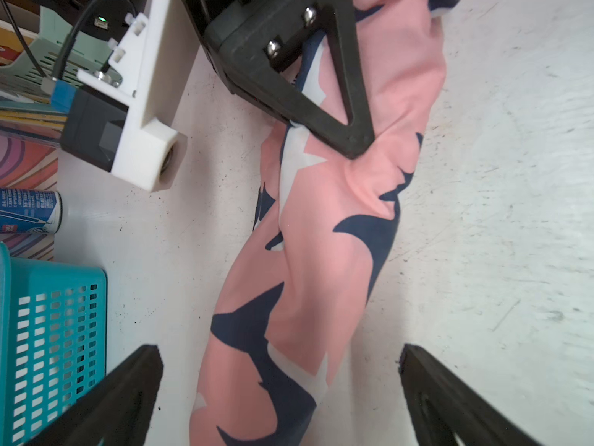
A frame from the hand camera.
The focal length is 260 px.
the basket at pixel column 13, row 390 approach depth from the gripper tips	3 in
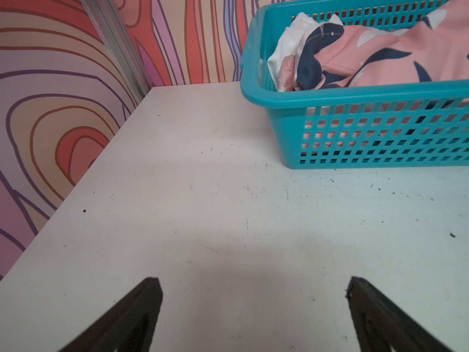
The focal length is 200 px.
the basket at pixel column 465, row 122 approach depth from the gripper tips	4 in
